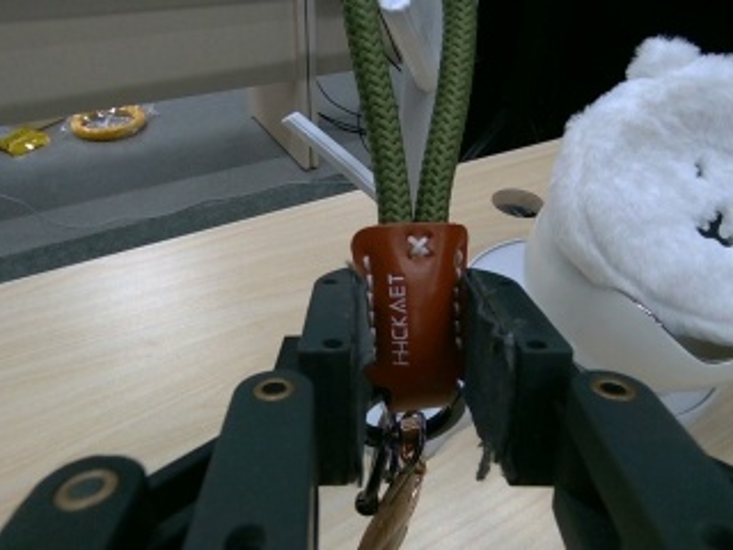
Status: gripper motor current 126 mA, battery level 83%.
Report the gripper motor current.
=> 126 mA
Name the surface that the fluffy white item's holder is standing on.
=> A light wooden table
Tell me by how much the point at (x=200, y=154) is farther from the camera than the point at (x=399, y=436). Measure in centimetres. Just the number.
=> 175.3
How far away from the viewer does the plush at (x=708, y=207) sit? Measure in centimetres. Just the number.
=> 22.5
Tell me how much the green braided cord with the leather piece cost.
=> Can't tell its price from the photo
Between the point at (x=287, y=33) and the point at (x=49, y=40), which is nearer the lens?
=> point at (x=49, y=40)
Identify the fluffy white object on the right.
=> A plush toy with a face
